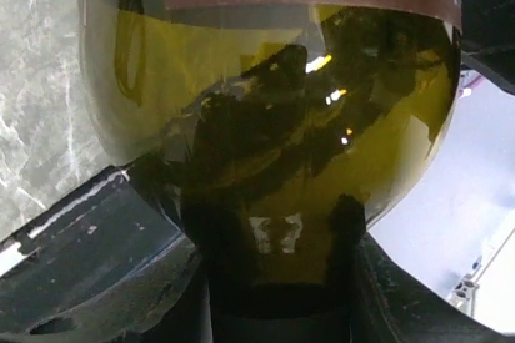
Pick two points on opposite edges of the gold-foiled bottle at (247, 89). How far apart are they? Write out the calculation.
True size ≈ 6.3 cm
Edges: (88, 89), (455, 89)
Size in the image = 455 - 88 = 367 px
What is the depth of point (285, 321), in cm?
9.2
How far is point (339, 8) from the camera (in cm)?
7.7
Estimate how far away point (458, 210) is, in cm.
65.0
